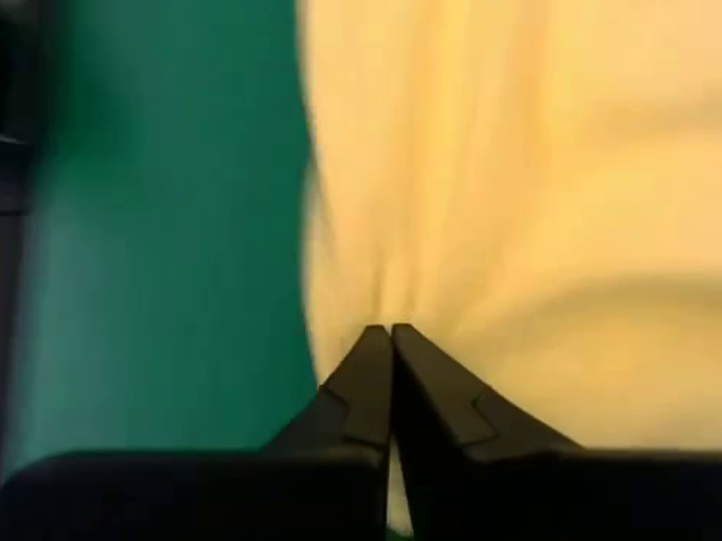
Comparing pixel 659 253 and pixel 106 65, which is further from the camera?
pixel 106 65

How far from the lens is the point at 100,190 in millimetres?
166

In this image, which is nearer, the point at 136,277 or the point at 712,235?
the point at 712,235

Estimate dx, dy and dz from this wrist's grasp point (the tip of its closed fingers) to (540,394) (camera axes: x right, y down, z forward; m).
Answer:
(0.041, 0.014, 0.021)

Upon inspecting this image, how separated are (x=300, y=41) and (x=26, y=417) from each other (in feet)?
0.520

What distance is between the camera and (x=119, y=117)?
16.8cm

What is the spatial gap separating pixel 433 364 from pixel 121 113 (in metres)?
0.148

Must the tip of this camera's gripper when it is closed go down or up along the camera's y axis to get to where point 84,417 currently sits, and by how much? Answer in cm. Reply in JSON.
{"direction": "down", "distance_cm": 3.0}

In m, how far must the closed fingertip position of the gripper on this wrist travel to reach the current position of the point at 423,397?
0.034

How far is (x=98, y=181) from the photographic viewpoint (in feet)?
0.546

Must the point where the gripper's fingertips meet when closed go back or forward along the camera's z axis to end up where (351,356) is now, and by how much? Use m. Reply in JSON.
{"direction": "back", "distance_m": 0.024}

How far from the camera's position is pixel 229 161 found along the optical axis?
0.528ft

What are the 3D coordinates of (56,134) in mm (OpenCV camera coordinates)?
(-110, -49, 170)

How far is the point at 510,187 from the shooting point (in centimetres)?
13.6

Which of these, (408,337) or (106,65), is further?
(106,65)

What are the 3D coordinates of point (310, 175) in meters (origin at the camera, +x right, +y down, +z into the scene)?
(-0.016, -0.031, 0.156)

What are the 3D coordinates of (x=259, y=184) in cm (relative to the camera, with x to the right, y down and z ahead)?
(-3.3, -2.8, 15.9)

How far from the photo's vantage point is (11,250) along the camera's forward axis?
167 millimetres

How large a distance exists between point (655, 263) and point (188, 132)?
5.79 inches

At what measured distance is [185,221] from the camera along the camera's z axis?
0.529 ft

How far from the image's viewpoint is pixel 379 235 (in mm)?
136

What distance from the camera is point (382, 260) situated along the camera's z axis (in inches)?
5.29

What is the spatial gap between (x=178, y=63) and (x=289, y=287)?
8.9 centimetres

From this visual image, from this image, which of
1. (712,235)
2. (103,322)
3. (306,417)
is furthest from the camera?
(103,322)

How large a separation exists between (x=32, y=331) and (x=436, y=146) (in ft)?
0.490

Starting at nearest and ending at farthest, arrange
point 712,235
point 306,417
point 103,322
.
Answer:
1. point 306,417
2. point 712,235
3. point 103,322
